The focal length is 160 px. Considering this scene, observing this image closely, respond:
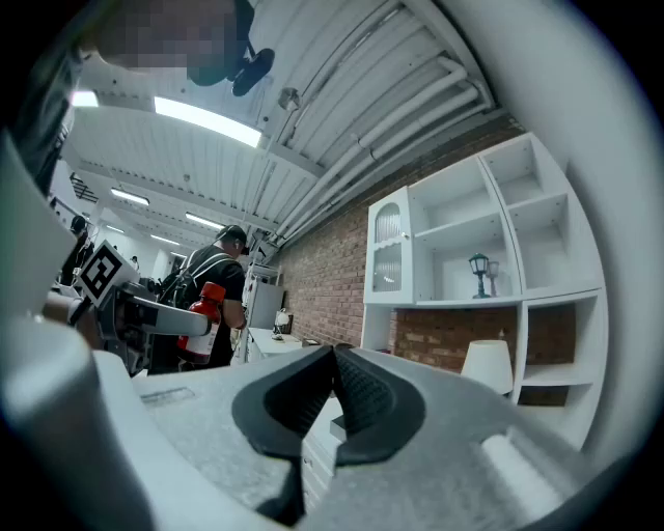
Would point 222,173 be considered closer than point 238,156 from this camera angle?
No

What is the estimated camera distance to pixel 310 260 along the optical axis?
233.4cm

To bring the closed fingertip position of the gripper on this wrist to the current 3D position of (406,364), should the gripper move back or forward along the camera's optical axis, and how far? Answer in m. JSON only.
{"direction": "back", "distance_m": 0.032}

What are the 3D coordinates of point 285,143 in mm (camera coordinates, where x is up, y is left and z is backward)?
(1448, 564, -1547)

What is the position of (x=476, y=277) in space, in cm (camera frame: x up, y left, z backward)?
(-5.9, -69.1, -59.9)

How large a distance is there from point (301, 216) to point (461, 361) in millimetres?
2462

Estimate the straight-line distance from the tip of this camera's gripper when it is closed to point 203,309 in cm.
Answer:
16.5

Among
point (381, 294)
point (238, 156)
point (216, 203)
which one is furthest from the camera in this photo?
point (216, 203)

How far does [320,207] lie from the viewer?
6.859ft

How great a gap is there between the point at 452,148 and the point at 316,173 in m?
1.473

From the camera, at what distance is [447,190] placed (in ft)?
2.333

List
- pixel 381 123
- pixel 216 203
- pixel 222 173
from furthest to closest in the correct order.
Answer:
pixel 216 203 > pixel 222 173 > pixel 381 123

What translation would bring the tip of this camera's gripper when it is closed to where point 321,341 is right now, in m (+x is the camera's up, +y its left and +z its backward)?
(-0.772, 0.124, -1.479)

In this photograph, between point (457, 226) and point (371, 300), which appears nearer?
point (457, 226)

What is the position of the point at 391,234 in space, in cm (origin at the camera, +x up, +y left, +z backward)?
(16.5, -31.7, -81.3)

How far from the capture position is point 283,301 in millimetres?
2831

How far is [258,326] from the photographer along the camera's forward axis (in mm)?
2398

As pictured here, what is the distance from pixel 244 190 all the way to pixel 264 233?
1.444 m

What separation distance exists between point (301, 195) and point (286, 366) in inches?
104.94

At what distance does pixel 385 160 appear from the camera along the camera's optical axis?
1255 millimetres

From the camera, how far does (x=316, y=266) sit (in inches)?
83.35

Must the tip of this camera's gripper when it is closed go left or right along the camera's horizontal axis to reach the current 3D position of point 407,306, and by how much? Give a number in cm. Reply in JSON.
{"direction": "right", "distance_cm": 36.9}

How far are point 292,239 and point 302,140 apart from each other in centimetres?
215.8

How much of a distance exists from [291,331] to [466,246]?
235.2 cm

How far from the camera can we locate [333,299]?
1.618 metres

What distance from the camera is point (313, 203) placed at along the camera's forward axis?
2067 mm

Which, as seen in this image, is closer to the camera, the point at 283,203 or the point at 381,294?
the point at 381,294
